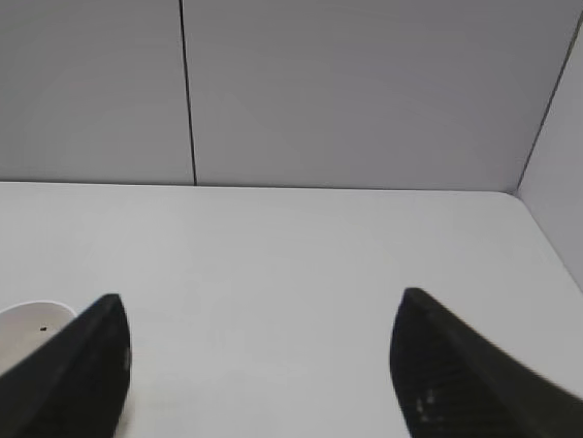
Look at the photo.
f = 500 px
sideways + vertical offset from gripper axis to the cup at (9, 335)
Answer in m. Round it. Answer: Move the gripper 0.17 meters left and 0.13 meters down.
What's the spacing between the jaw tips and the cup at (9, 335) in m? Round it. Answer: 0.28 meters from the fingertips.
